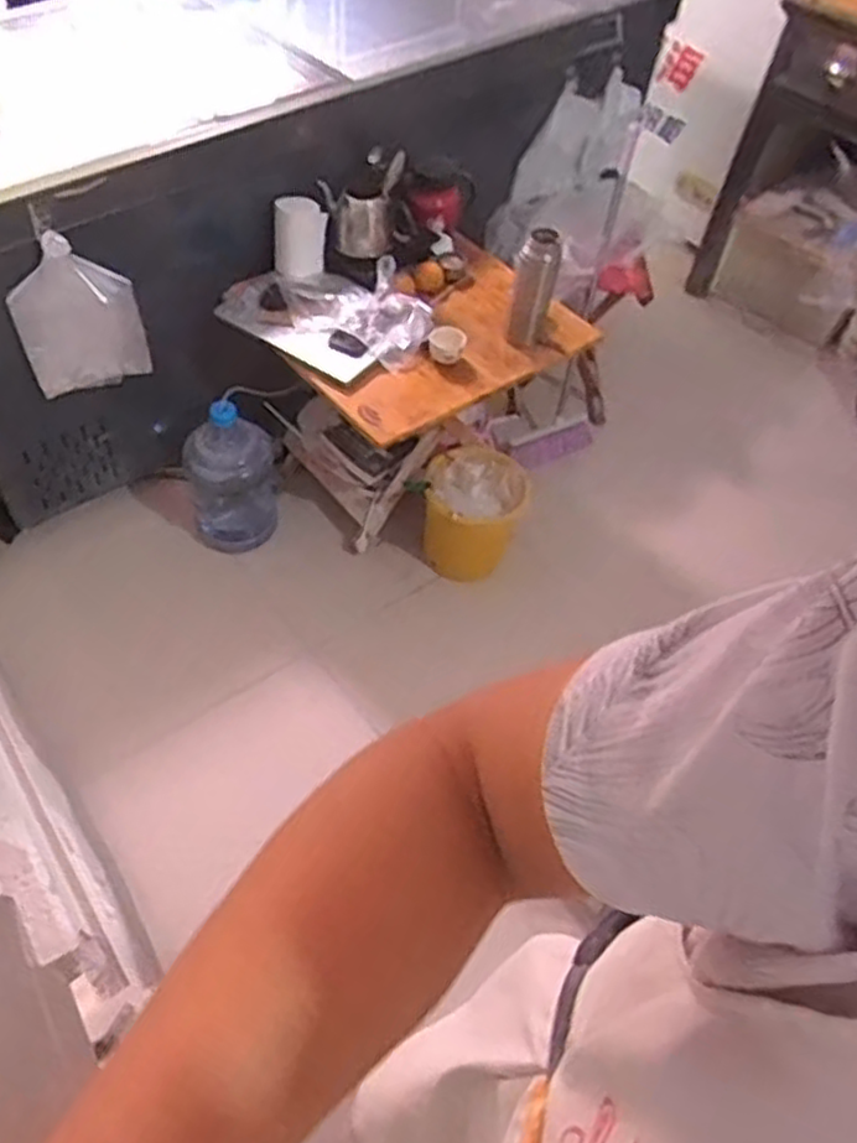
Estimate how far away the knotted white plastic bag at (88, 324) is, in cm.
167.5
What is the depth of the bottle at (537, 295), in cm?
169.9
